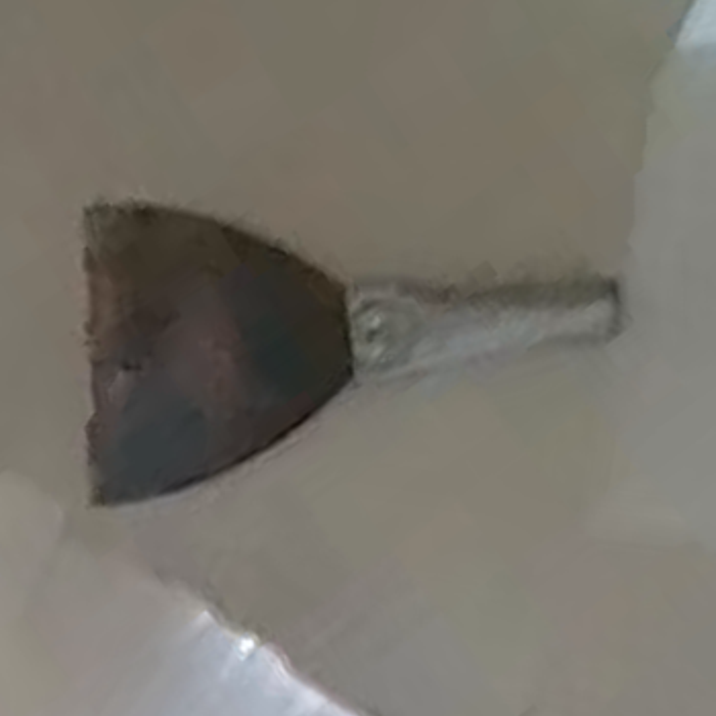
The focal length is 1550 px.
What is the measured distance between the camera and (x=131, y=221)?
63.5 cm

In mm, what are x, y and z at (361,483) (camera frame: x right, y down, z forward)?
(1, 49, 605)

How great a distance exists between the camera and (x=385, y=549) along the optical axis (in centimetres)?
60.1

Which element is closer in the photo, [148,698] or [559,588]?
[148,698]

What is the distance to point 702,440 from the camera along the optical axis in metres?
0.595

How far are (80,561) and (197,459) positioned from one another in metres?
0.123

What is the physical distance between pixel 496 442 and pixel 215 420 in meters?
0.110

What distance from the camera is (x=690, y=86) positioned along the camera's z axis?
2.058ft

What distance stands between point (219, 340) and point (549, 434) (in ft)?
0.443

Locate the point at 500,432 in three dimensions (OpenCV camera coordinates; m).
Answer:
(0.055, 0.029, 0.604)

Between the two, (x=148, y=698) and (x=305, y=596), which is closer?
(x=148, y=698)

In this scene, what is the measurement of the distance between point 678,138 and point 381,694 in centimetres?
24.9

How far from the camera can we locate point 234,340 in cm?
61.8

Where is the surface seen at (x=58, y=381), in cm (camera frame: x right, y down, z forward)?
(-11.6, 0.9, 60.2)

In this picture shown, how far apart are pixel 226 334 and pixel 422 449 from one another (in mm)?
91

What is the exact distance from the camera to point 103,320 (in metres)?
0.622

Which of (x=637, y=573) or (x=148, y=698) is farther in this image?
(x=637, y=573)

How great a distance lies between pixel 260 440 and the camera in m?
0.609

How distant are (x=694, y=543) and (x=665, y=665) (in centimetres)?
4.7

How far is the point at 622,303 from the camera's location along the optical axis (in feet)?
1.997

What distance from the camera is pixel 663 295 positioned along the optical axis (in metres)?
0.610
